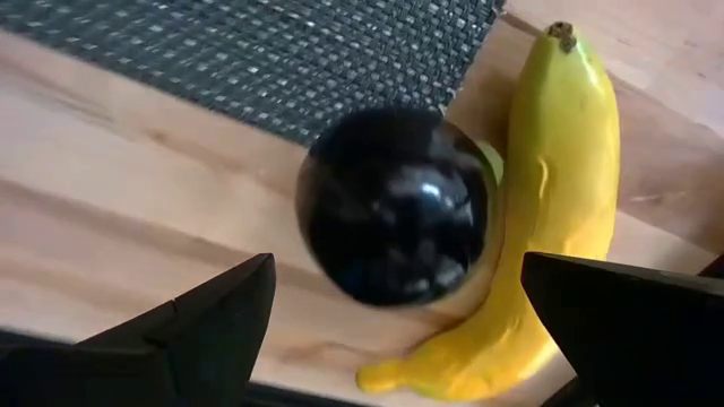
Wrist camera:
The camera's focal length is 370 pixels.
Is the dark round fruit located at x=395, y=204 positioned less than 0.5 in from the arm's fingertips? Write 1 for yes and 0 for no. 0
